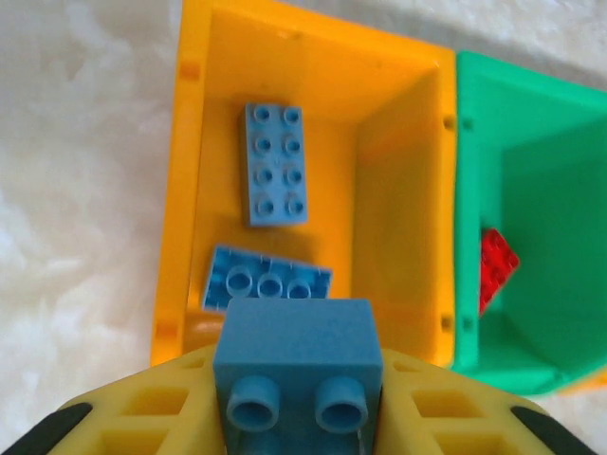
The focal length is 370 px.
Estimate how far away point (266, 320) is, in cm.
7.6
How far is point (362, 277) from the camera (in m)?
0.213
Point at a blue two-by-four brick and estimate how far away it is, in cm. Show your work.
Location: (275, 201)
Edge pixels: (271, 104), (276, 225)
Apparent span = √((276 − 271)² + (225 − 104)²) = 121 px
Actual span ≈ 6.3 cm
Distance = focal length × actual span / apparent span = 370 × 6.3 / 121 = 19.3 cm
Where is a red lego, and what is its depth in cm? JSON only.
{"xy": [500, 261], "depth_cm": 24.0}
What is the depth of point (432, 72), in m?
0.166
